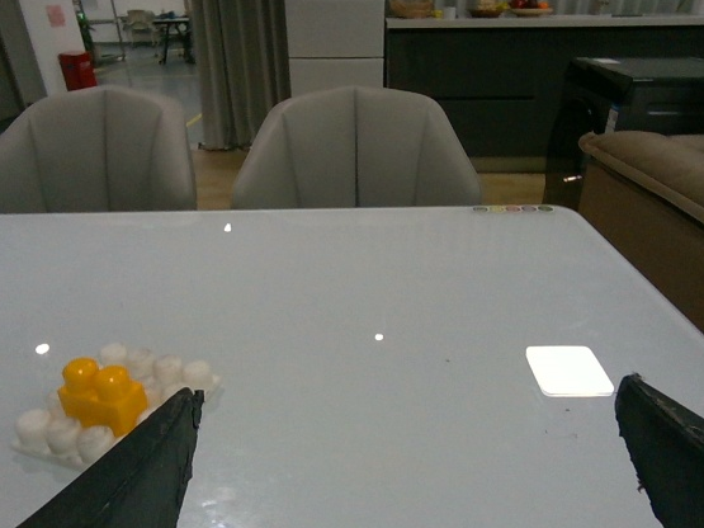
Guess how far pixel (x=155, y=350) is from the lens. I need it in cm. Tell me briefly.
Close to 53.5 centimeters.
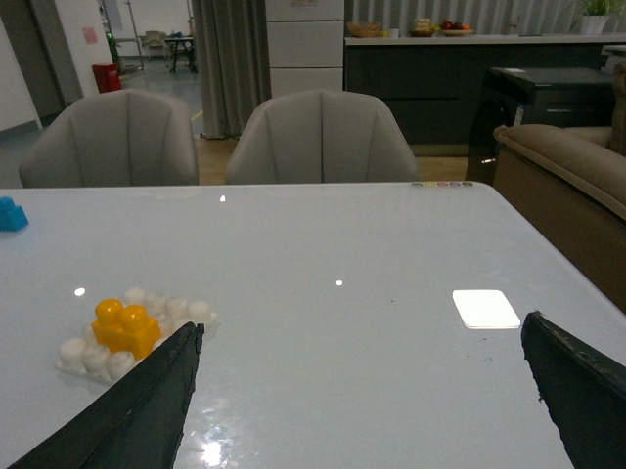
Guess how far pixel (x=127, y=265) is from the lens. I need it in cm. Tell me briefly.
Close to 60.6 centimeters.
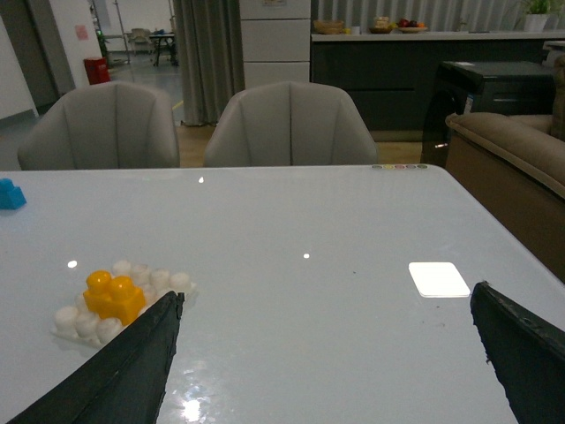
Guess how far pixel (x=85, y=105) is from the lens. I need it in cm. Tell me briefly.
Close to 99.5 centimeters.
